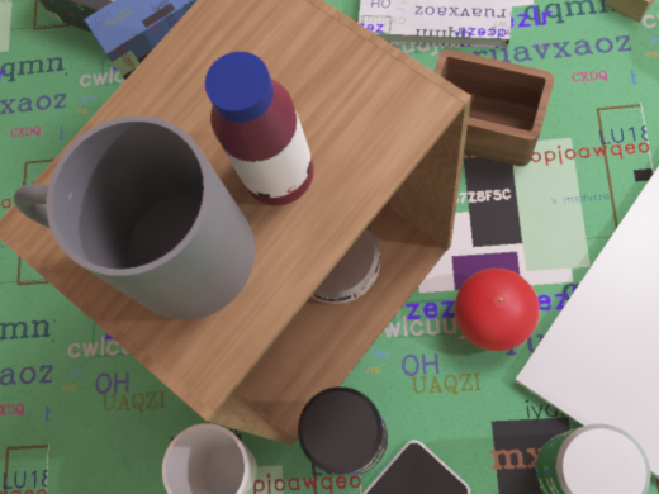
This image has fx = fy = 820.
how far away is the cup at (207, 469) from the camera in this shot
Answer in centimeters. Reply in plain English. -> The distance from the camera to the cup at (207, 469) is 74.8 centimetres.
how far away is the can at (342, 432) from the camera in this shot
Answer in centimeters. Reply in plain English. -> The distance from the camera to the can at (342, 432) is 62.9 centimetres.
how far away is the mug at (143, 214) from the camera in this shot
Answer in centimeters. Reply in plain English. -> The distance from the camera to the mug at (143, 214) is 47.5 centimetres.
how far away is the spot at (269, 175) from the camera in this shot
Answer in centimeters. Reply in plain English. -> The distance from the camera to the spot at (269, 175) is 42.7 centimetres.
